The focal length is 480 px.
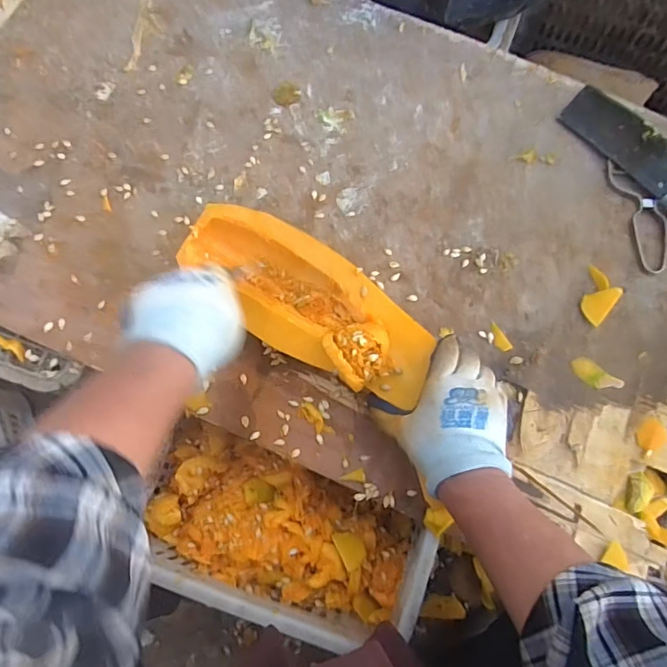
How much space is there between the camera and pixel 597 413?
0.522 meters

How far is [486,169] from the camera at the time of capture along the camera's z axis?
62.4 cm

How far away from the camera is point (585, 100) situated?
642mm

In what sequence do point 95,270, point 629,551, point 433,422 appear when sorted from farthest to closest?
point 95,270 > point 629,551 > point 433,422

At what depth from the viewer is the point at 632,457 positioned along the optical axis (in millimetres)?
509

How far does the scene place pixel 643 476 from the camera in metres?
0.513

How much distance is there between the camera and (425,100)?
0.655 m

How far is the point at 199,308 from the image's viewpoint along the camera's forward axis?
1.288ft

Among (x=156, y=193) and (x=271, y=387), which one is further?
(x=156, y=193)

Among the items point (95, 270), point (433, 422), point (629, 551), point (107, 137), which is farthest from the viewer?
point (107, 137)

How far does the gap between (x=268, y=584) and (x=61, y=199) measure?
0.534 metres

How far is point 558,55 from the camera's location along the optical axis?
0.931 meters

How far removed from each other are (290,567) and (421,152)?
1.758 feet

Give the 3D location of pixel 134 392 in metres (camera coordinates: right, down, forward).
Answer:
(-0.130, 0.039, 0.323)

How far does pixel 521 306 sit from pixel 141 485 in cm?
45.0

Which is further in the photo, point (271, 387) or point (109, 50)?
point (109, 50)

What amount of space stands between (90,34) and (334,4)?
13.48 inches

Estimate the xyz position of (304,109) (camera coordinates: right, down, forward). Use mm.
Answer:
(-36, -296, 659)

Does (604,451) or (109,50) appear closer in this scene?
(604,451)

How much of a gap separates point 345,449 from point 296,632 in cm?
18.3

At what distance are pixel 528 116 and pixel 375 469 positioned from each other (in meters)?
0.500

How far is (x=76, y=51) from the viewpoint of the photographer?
707mm

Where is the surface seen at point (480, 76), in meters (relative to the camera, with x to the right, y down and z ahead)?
(0.200, -0.346, 0.659)
